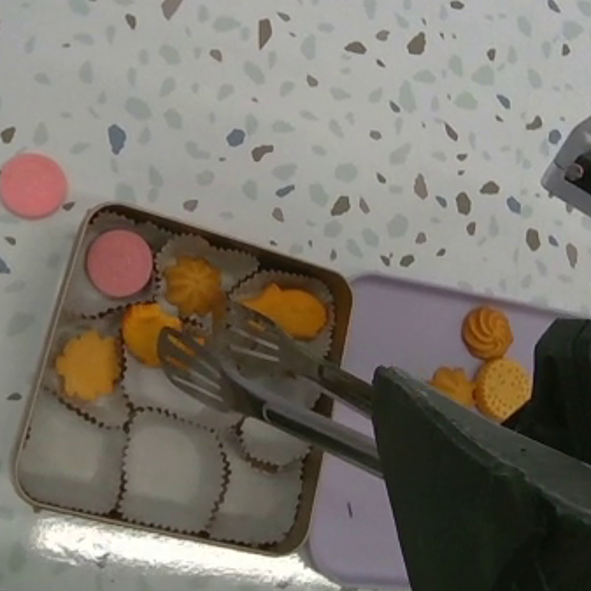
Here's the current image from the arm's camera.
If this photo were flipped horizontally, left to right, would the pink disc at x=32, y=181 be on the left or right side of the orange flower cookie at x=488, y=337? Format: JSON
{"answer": "right"}
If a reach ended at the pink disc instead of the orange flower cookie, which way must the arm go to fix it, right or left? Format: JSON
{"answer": "right"}
